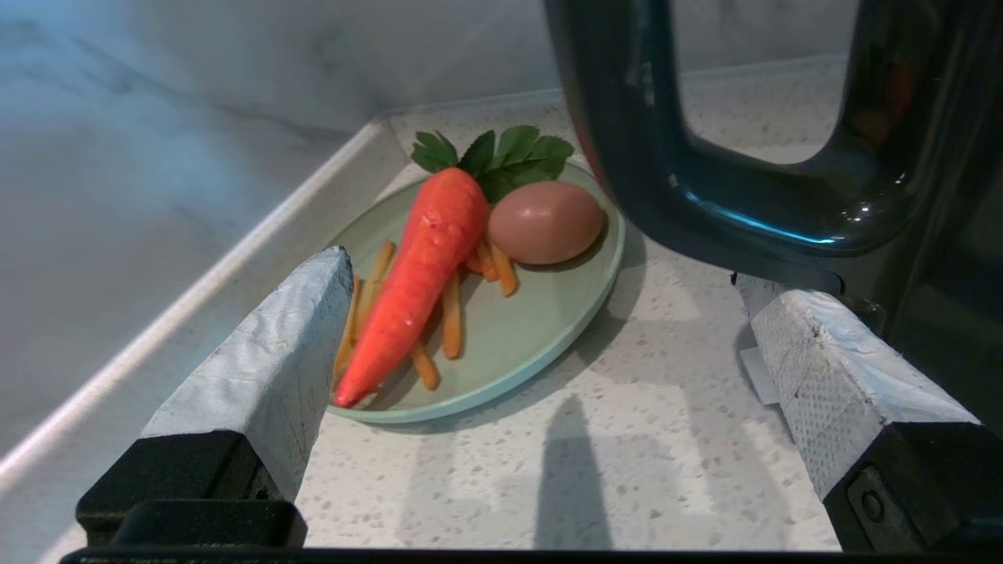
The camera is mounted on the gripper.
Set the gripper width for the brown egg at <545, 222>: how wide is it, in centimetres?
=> approx. 4.5 centimetres
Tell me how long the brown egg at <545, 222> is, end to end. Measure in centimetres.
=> approx. 6.3 centimetres
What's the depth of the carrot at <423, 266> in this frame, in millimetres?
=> approx. 265 millimetres
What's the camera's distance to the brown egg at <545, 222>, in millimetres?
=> approx. 265 millimetres
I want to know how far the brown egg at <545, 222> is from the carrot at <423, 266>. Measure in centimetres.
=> approx. 6.8 centimetres
